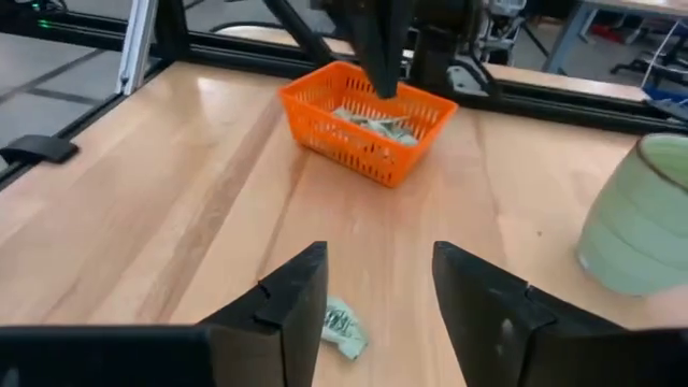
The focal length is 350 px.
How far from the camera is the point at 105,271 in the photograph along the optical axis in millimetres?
238

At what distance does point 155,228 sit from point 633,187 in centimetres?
34.3

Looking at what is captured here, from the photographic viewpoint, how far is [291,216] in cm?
29.4

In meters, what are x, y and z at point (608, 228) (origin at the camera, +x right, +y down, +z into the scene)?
(0.190, 0.024, 0.249)

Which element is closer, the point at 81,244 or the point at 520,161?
the point at 81,244

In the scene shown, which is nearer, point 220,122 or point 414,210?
point 414,210

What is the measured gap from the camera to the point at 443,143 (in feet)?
1.324

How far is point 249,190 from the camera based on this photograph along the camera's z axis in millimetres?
312

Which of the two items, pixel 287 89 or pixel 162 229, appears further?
pixel 287 89

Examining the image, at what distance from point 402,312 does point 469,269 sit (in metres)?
0.168

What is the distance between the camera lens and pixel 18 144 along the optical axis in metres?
0.312

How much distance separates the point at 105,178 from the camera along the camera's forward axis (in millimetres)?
303

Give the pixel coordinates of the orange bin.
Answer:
[367,122]

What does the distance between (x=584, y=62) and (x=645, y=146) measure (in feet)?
11.047

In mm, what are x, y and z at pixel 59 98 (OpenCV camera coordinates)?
(-1554, -528, 1874)

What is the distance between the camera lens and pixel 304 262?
0.286 feet

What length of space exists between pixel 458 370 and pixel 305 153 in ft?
0.787

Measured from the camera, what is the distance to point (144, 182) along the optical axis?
1.001 ft
